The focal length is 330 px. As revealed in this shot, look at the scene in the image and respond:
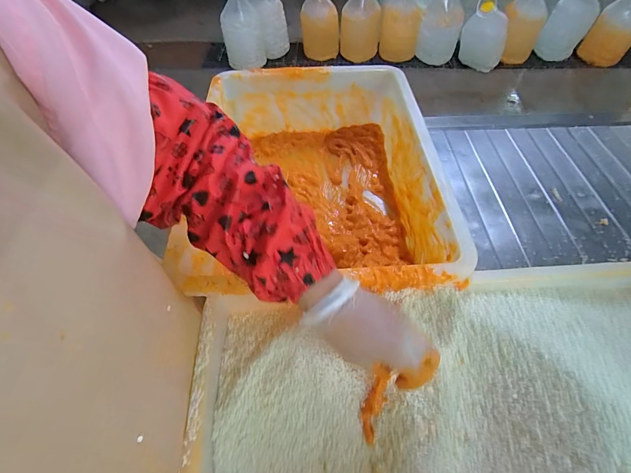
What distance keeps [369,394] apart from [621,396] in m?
0.243

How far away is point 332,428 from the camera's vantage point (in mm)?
373

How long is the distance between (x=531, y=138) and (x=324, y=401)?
760 mm

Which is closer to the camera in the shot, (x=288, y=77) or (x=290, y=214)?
(x=290, y=214)

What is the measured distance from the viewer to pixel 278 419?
0.365 metres

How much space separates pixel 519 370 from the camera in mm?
358

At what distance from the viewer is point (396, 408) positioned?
0.372 meters

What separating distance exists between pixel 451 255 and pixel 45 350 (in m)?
0.412

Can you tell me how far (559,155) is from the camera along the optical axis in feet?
2.447

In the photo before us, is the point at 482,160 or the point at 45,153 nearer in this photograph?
the point at 45,153

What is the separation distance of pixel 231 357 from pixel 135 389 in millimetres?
185

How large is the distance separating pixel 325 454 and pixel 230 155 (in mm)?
335

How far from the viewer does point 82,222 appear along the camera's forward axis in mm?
203

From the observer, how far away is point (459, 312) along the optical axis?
1.302ft

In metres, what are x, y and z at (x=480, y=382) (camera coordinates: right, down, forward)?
(0.183, 0.163, 0.371)

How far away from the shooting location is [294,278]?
0.997 ft

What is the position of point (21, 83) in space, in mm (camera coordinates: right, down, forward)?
(-163, -85, 185)

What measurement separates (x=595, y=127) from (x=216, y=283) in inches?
36.59

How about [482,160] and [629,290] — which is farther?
[482,160]

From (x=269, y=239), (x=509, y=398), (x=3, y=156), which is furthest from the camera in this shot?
(x=509, y=398)

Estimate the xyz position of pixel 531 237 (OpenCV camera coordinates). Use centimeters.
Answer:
(39.2, 0.3, 60.7)

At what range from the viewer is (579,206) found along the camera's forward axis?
64.3 centimetres

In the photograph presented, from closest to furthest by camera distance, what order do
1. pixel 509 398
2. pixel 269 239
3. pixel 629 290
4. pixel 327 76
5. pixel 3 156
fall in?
pixel 3 156, pixel 269 239, pixel 509 398, pixel 629 290, pixel 327 76
